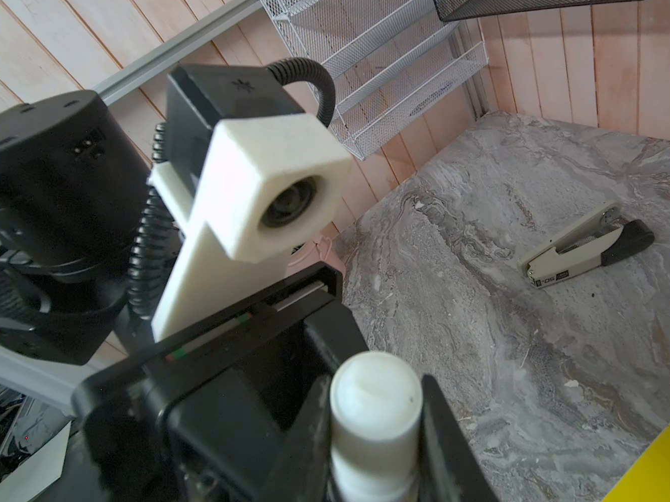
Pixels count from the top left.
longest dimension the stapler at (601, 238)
around 14 cm
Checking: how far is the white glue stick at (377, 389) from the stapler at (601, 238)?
around 44 cm
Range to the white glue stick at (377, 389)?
around 8 cm
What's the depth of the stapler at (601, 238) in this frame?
around 42 cm
